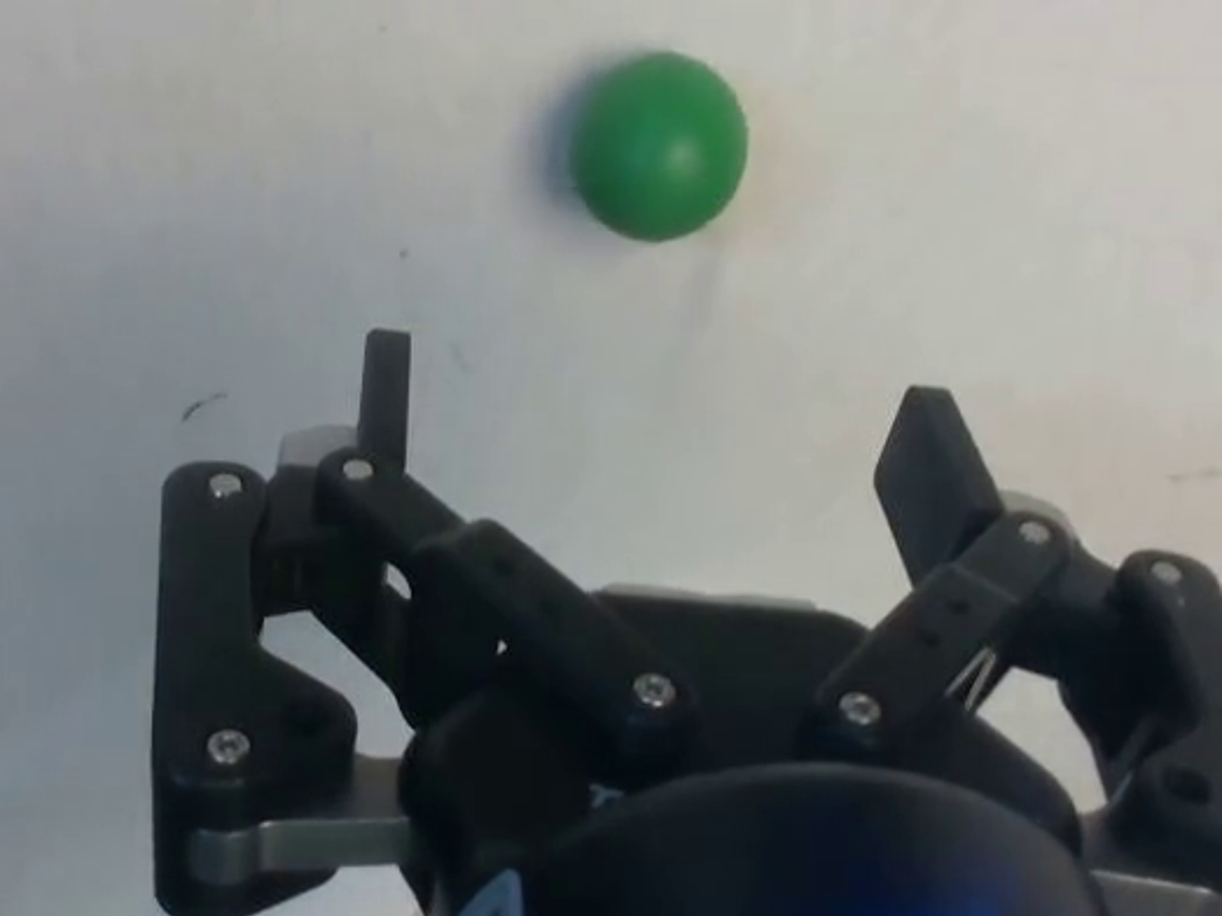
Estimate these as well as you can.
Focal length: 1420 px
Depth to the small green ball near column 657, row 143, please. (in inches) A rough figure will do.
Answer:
13 inches or so.
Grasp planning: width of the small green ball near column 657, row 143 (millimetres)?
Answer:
Probably around 41 millimetres.
